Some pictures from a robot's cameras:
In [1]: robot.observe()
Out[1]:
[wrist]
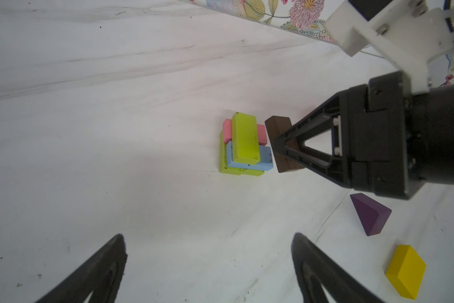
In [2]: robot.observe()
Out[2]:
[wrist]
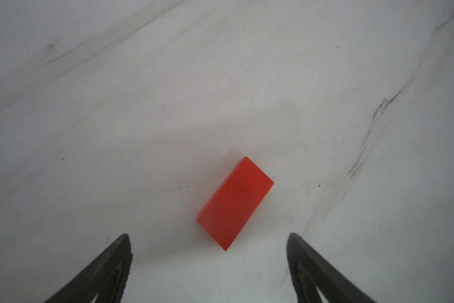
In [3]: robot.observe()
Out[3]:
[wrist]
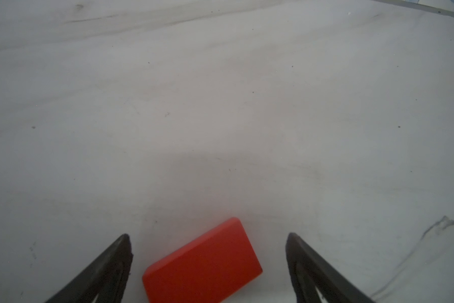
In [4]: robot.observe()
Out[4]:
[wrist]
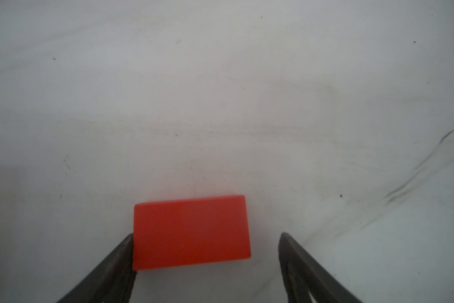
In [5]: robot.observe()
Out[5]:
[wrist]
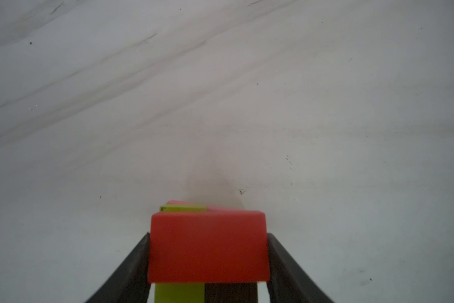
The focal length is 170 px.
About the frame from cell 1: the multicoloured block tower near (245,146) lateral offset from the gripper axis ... right by 45 millimetres
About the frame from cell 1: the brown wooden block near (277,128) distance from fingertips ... 145 millimetres
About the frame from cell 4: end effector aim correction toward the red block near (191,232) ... left by 8 millimetres, up by 13 millimetres
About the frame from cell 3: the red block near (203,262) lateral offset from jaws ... left by 3 millimetres
